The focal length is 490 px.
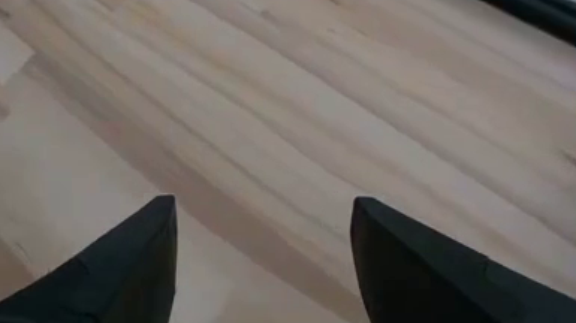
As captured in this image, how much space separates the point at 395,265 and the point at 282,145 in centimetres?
28.8

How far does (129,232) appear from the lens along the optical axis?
0.270 feet

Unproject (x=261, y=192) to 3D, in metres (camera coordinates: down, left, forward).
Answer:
(0.022, 0.021, 0.365)

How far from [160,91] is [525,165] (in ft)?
0.909

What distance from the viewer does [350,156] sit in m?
0.372

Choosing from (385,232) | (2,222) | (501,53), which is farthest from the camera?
(501,53)

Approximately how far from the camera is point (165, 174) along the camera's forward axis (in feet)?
1.214

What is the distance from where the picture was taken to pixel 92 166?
1.225 ft

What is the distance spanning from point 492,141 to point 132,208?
10.59 inches

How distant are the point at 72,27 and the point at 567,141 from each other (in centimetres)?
40.6

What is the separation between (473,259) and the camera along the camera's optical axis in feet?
0.261

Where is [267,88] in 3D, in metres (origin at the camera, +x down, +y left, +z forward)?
(-0.058, 0.018, 0.389)

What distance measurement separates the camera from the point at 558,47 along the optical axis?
0.394 meters

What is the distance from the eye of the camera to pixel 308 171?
369 millimetres

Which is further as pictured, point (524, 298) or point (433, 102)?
point (433, 102)

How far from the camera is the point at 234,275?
0.348 meters

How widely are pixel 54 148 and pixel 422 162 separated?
28.7cm

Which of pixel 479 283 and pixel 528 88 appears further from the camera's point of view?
pixel 528 88

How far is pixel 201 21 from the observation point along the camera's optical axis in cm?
41.0

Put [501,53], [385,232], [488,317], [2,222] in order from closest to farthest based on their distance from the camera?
[488,317]
[385,232]
[2,222]
[501,53]

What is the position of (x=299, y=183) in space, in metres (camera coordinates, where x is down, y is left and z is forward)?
(0.015, -0.007, 0.366)

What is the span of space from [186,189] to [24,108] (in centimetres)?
16.4

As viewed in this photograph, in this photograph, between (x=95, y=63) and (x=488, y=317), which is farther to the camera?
(x=95, y=63)
